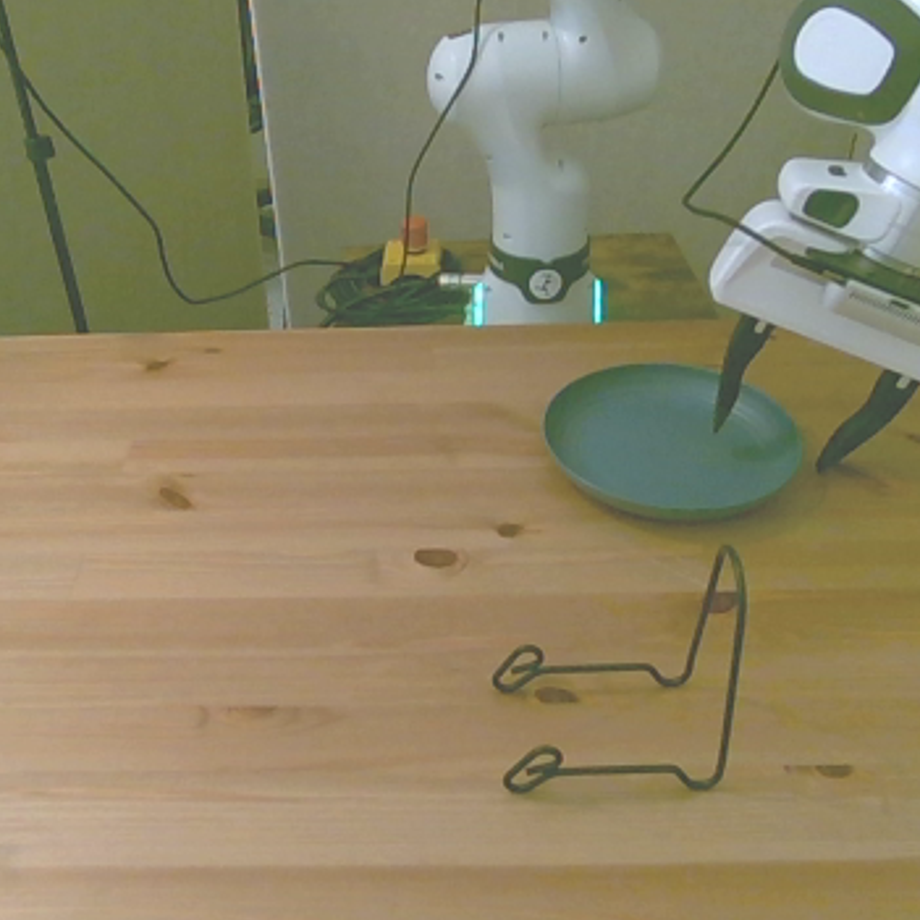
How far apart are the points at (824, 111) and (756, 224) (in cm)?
8.4
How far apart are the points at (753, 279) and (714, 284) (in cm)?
2.6
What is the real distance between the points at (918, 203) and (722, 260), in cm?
12.5
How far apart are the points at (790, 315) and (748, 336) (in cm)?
3.3
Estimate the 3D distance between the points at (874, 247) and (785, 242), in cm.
5.6
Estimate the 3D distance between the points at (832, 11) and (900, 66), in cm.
6.0
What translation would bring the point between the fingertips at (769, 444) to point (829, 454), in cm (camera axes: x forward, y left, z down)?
-1.6, -3.9, 0.7
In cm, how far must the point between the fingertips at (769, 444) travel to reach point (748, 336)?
9.7
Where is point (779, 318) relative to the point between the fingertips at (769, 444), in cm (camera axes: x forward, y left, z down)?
-6.5, 1.7, -9.0
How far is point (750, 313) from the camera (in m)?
0.720
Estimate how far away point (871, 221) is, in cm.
64.6
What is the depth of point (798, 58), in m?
0.669
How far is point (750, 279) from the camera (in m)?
0.702
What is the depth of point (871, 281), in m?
0.685
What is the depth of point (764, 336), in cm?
72.6
